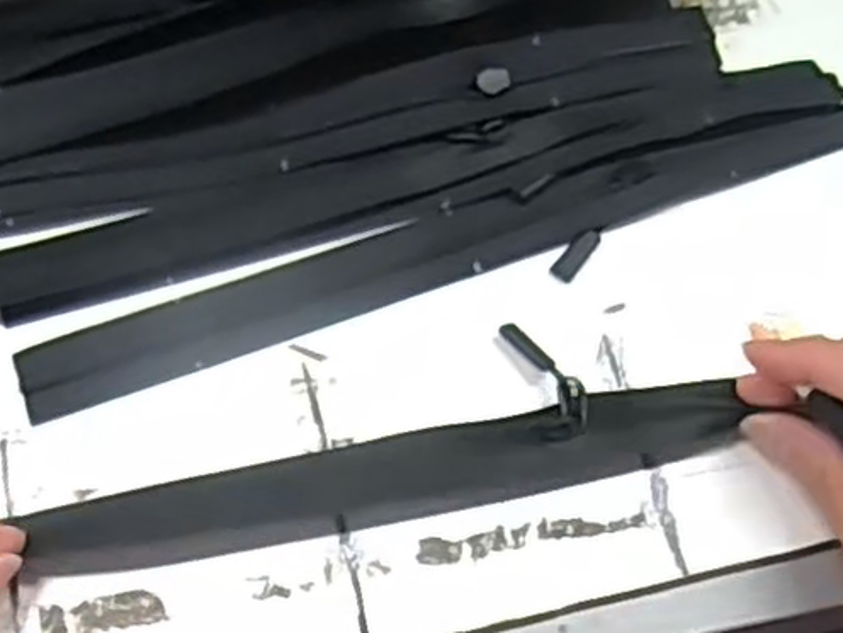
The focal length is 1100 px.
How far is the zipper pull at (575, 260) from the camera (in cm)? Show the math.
Endpoints: (596, 229), (557, 280)
Real span ≈ 2.5 cm
Span in pixels = √((596 − 557)² + (280 − 229)²) = 64 px
Distance = focal length × real span ÷ span in pixels = 1100 × 2.5 ÷ 64 = 43.0 cm
